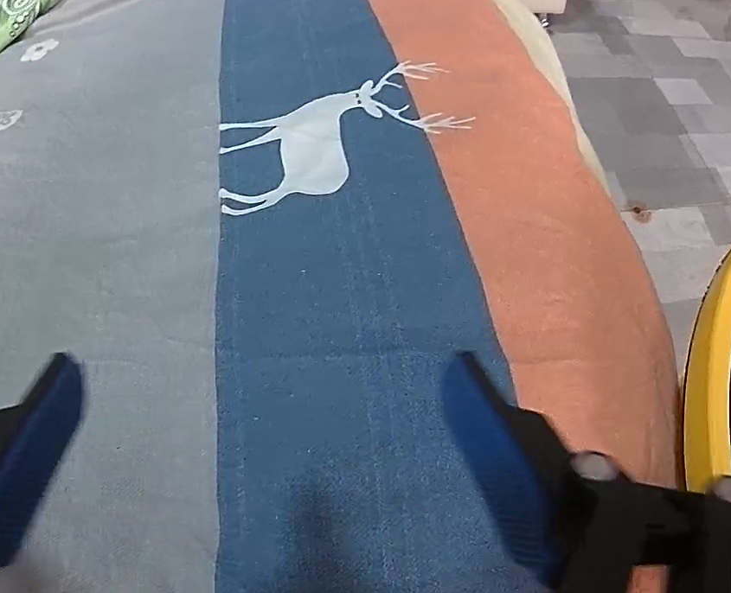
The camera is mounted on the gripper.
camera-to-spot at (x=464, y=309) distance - 248 millimeters
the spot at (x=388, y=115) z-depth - 320 millimeters
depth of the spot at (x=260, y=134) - 328 millimeters
